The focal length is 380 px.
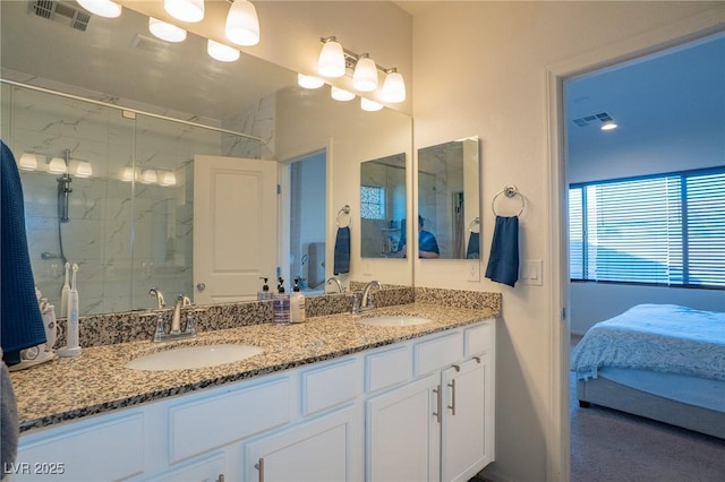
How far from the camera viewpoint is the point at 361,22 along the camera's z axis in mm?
2215

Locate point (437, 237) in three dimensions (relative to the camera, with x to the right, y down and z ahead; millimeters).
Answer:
(463, -24, 2359)

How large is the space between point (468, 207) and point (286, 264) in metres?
1.08

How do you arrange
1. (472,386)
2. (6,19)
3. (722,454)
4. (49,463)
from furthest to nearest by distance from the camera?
(722,454), (472,386), (6,19), (49,463)

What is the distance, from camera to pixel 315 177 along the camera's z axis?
2.04 m

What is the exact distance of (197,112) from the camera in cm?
157

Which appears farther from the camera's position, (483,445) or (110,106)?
(483,445)

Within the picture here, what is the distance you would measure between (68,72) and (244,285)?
986 mm

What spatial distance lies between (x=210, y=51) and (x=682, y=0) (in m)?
1.92

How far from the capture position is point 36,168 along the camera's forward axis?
3.94ft

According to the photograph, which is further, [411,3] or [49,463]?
[411,3]

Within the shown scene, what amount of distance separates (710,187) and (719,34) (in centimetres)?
378

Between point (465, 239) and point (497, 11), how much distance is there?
4.11 feet

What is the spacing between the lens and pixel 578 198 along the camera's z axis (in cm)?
534

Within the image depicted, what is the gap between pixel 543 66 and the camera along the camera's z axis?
1.92 meters

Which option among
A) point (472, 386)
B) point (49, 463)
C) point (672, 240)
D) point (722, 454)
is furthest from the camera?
point (672, 240)

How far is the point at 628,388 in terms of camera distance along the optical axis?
277 centimetres

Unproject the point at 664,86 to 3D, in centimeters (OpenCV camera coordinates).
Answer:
(261, -134, 332)

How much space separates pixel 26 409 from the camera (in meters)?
0.77

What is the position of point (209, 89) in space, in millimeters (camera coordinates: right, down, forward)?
(-646, -636, 1616)

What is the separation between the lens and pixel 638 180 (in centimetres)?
482

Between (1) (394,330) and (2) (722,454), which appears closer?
(1) (394,330)

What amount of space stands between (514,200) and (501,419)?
115 centimetres
